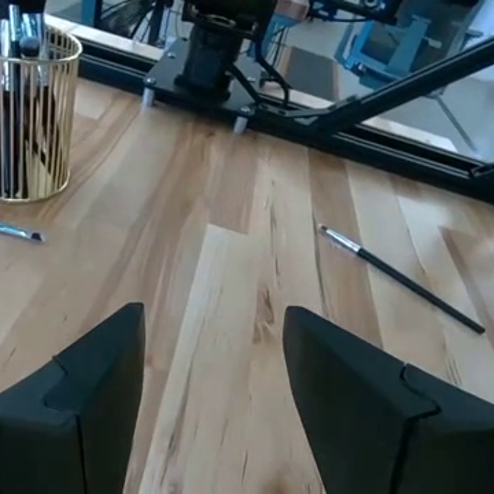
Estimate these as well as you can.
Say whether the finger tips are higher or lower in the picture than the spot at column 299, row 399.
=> higher
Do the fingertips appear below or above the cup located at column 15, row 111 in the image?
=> below
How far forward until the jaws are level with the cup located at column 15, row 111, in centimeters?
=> 20.1
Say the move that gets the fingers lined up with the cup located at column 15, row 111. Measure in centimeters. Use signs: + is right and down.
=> (-11.8, -4.2)
